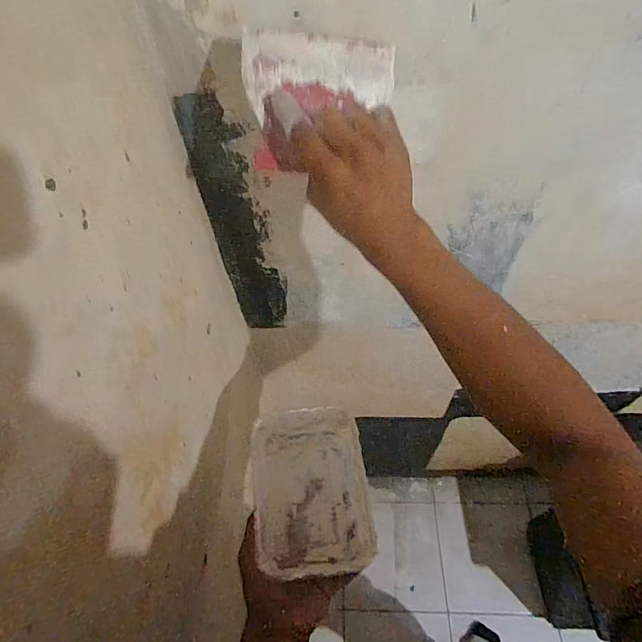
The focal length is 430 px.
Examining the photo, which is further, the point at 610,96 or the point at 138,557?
the point at 610,96

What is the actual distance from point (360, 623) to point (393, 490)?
14.35 inches

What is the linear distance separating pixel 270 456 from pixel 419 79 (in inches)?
16.77

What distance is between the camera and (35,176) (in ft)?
0.771

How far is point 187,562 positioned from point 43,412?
0.280m

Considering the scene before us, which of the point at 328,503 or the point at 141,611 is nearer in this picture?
the point at 141,611

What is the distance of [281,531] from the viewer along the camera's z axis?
0.457m

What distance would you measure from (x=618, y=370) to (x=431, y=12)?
75.5 centimetres

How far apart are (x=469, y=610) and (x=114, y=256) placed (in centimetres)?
134.9

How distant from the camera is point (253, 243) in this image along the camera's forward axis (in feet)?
1.864

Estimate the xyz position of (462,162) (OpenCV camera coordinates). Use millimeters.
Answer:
(152, -171, 463)

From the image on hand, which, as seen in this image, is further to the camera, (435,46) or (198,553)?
(198,553)

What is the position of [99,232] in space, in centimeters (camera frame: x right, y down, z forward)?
(-15.2, -6.1, 29.6)

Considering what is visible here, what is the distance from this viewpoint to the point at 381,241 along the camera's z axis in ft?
1.146

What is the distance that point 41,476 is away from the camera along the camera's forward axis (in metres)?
0.239

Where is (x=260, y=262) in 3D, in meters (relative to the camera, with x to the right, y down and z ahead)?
(-0.084, -0.082, 0.599)

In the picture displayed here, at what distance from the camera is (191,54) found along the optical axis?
1.245 ft

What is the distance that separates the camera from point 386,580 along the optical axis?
1.236 m

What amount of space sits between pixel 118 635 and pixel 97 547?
0.276ft

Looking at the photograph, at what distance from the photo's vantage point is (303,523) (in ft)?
1.524

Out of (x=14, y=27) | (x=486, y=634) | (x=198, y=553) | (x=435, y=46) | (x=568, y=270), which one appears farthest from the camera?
(x=486, y=634)

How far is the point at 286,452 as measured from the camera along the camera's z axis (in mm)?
512

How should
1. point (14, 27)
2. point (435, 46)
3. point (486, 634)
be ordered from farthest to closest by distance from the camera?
point (486, 634) > point (435, 46) > point (14, 27)
